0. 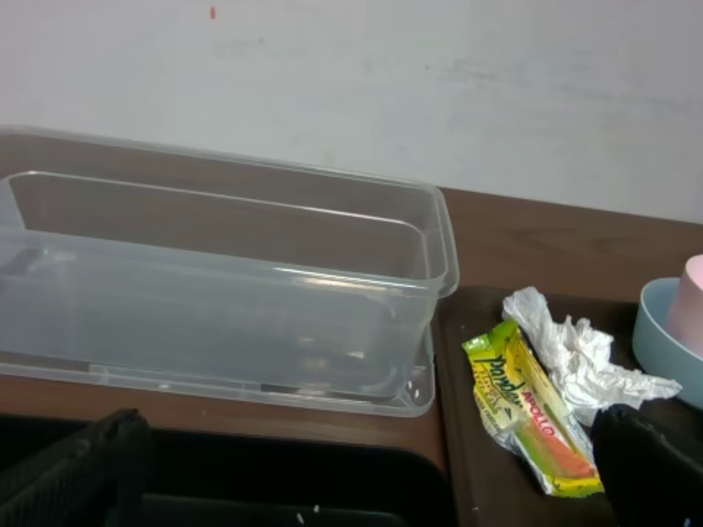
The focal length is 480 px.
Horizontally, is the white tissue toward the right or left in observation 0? right
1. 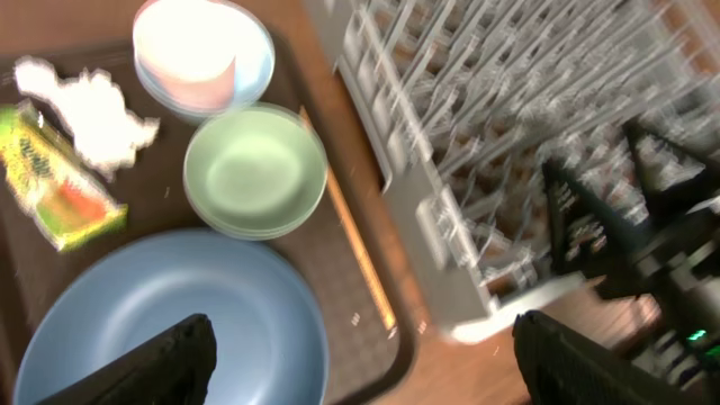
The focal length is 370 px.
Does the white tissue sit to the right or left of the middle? left
